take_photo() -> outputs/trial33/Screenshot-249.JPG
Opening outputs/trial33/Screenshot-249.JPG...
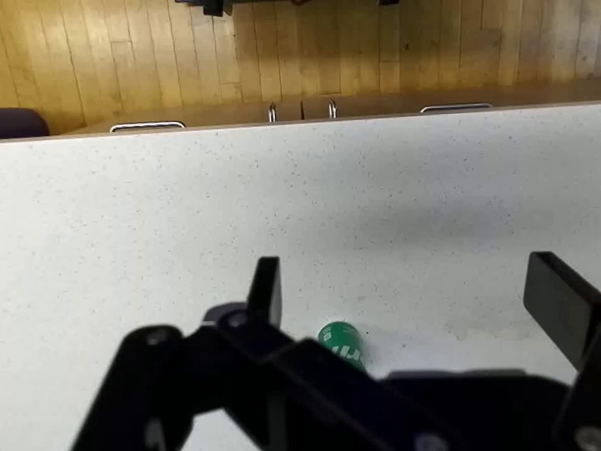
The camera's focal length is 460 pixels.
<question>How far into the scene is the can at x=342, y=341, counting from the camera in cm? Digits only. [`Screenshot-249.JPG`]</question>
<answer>58.1</answer>
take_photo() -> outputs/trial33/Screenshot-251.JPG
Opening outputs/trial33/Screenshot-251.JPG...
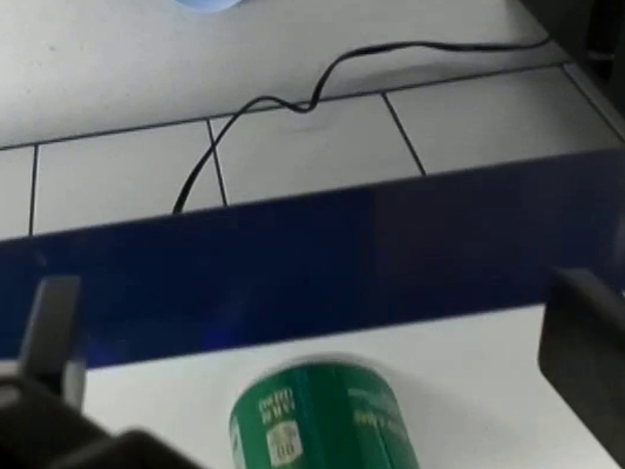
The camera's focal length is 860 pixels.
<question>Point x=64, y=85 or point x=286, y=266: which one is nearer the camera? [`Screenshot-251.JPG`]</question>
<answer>point x=286, y=266</answer>
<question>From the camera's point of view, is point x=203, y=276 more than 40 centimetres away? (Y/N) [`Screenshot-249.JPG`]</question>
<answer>Y.</answer>
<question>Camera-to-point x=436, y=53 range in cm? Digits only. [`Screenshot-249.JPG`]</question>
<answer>129.9</answer>
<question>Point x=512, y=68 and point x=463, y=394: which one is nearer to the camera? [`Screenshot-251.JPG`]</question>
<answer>point x=463, y=394</answer>
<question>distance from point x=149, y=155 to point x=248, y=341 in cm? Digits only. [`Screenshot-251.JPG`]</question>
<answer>68.5</answer>
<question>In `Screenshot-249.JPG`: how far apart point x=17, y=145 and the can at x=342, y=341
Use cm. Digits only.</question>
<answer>44.0</answer>
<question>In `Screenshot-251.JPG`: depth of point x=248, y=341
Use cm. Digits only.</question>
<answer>28.8</answer>
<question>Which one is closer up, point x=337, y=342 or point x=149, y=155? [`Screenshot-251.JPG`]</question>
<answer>point x=337, y=342</answer>
